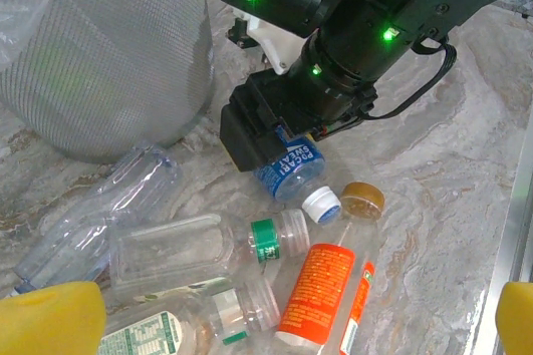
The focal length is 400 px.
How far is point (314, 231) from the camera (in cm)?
38.3
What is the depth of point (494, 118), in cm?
45.6
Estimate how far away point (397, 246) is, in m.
0.38
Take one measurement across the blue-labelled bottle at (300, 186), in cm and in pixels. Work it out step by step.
Physical size ≈ 5.4 cm
Edge pixels: (285, 202), (324, 163)
Size in the image = sqrt((324 - 285)^2 + (202 - 163)^2) = 55 px
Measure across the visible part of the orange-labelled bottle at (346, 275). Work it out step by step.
Physical size ≈ 5.5 cm
Edge pixels: (306, 259), (370, 285)
Size in the image = sqrt((370 - 306)^2 + (285 - 259)^2) = 69 px
